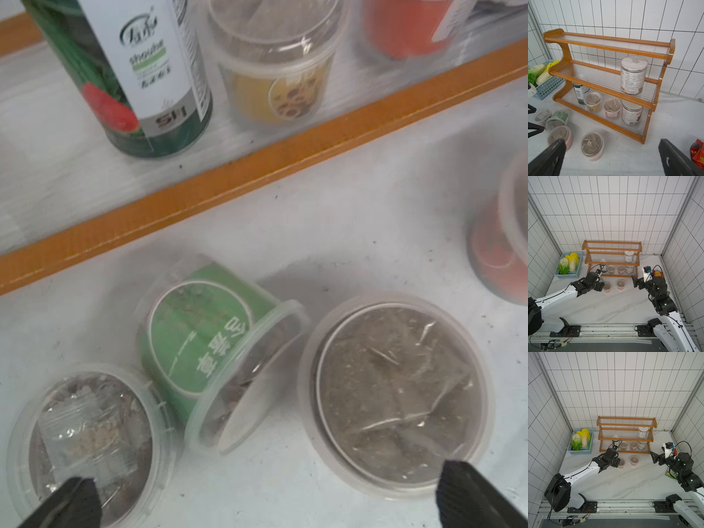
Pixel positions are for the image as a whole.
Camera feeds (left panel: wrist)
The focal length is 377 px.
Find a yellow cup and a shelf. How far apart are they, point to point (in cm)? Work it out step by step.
Yellow cup: at (273, 41), depth ≈ 17.9 cm
Shelf: at (213, 193), depth ≈ 22.4 cm
Offset across the image ≈ 6.7 cm
Depth offset = 22.4 - 17.9 = 4.5 cm
Distance = √(offset across the image² + depth offset²) = √(6.7² + 4.5²) = 8.1 cm
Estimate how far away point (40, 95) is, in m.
0.274
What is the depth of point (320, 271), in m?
0.226
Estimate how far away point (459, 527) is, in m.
0.087
